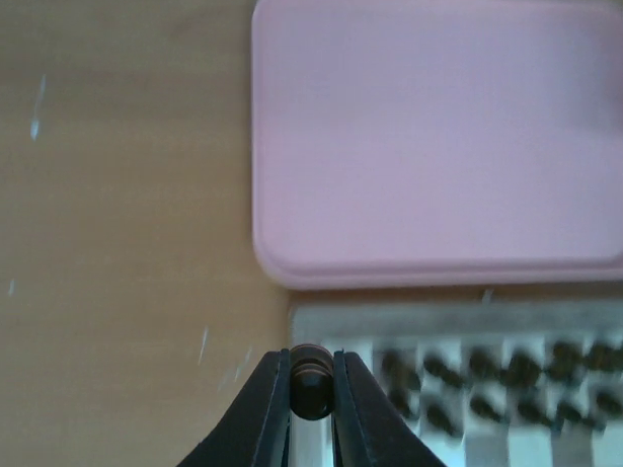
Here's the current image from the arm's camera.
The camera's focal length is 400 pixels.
Query: For this image, is the camera closer to pixel <419, 335> or not, when compared with pixel <450, 65>?
Result: yes
Query: Check whether the distance from the camera to the dark rows @ <483, 362> is below 20 centimeters.
Result: no
Query: How far away from the viewer does pixel <14, 280> sit?
Result: It's roughly 25.6 centimeters from the lens.
Query: Depth estimate for pixel <387, 22>, please.
Result: Approximately 30.5 centimeters.
